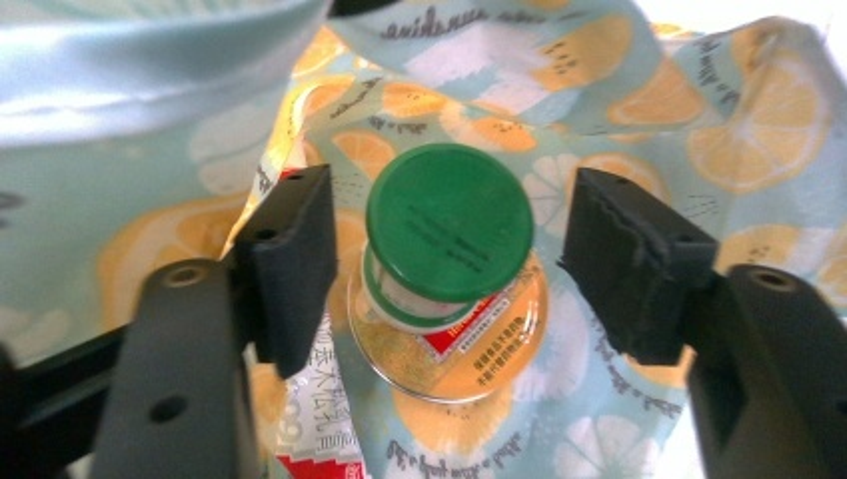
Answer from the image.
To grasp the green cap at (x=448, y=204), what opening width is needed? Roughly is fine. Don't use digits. Four centimetres
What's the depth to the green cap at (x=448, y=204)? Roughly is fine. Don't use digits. Ten centimetres
